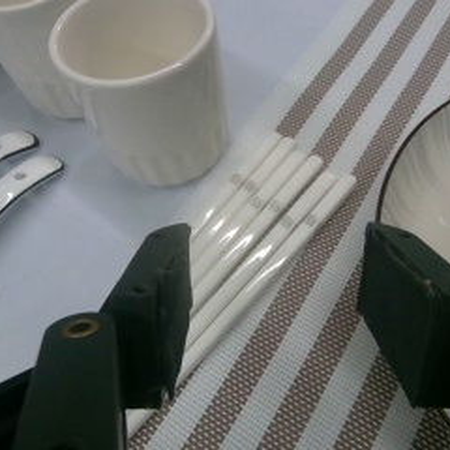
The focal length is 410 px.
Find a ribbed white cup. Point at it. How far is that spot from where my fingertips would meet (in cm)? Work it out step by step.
Where the fingertips would meet: at (271, 249), depth ≈ 11.2 cm
Ribbed white cup: at (141, 85), depth ≈ 13.9 cm
Forward = object depth − fingertip depth = 13.9 − 11.2 = 2.7 cm
Right of the fingertips ≈ -4.2 cm
Down from the fingertips ≈ -5.4 cm
Distance = √(forward² + right² + down²) = √(2.7² + (-4.2)² + (-5.4)²) = 7.4 cm
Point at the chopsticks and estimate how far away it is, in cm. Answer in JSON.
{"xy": [274, 239], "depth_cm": 17.6}
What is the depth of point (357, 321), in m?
0.163
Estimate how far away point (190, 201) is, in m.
0.193
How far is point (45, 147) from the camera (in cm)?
21.6
